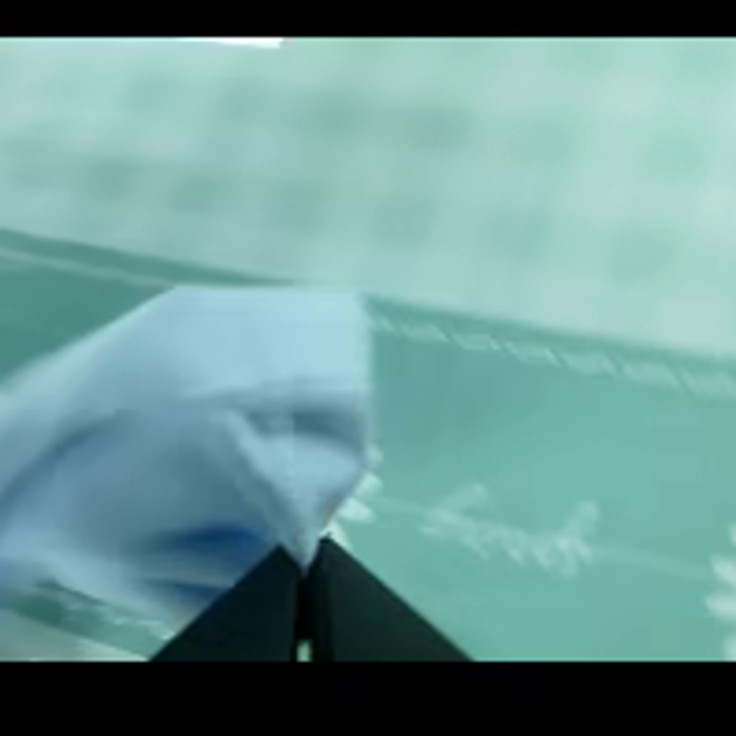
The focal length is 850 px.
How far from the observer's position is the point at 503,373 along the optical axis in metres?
0.555

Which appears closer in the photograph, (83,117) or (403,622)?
(403,622)

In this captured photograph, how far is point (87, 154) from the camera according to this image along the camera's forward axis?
676mm

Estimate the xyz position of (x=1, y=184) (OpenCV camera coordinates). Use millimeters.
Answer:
(-301, -152, 686)

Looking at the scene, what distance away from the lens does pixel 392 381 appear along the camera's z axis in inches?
22.32

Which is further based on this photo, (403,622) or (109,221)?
(109,221)

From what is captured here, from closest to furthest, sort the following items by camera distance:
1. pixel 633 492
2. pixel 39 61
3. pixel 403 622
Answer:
1. pixel 403 622
2. pixel 633 492
3. pixel 39 61

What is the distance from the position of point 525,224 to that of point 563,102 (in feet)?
0.313

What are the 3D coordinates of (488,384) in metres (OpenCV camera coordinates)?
(0.077, 0.011, 0.554)

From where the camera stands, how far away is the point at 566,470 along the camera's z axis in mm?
527

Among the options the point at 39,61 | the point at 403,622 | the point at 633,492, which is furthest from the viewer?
the point at 39,61

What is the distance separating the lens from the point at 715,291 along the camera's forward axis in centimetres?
54.9

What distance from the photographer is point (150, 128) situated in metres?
0.672

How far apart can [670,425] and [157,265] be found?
1.209ft

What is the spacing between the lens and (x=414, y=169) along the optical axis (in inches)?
24.38

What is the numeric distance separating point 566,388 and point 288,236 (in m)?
0.224

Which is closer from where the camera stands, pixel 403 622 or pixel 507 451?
pixel 403 622

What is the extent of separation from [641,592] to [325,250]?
0.303 m

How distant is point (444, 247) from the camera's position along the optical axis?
595mm

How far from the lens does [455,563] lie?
524mm

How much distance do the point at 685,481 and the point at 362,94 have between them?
35.6cm

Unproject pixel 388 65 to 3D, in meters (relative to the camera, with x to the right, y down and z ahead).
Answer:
(0.015, -0.227, 0.651)

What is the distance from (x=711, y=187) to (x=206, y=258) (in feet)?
1.129
